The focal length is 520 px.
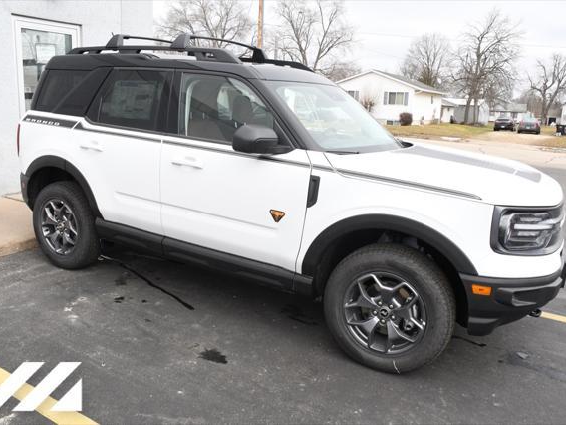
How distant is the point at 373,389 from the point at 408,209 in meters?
1.13

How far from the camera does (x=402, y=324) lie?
10.8 feet

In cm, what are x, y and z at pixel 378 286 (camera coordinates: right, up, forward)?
(60, -47, 323)

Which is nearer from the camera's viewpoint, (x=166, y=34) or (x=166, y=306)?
(x=166, y=306)

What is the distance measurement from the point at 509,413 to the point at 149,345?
2.31 m

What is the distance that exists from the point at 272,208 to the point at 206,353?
1.08 m

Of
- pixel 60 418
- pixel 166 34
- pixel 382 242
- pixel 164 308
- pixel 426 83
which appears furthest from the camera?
pixel 426 83

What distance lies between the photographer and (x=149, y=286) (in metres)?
4.58

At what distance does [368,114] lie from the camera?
4495 millimetres

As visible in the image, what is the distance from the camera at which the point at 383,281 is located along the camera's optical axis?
10.7 ft

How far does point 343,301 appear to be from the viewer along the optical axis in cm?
337

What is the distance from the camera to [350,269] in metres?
3.30

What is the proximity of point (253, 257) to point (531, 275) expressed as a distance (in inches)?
69.8

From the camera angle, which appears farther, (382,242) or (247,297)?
(247,297)

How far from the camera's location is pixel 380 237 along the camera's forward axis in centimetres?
348

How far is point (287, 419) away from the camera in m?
2.84

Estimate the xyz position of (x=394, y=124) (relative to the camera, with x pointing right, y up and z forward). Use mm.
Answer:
(11034, 8758, 51199)

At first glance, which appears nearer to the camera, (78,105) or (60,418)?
(60,418)

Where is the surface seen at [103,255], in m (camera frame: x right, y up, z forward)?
(-1.84, -0.44, 5.26)

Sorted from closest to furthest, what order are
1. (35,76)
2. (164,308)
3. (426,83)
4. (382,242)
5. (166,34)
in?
(382,242) → (164,308) → (35,76) → (166,34) → (426,83)

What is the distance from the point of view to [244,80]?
12.1ft

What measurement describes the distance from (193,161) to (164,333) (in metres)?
1.27

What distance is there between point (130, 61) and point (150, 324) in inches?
83.8
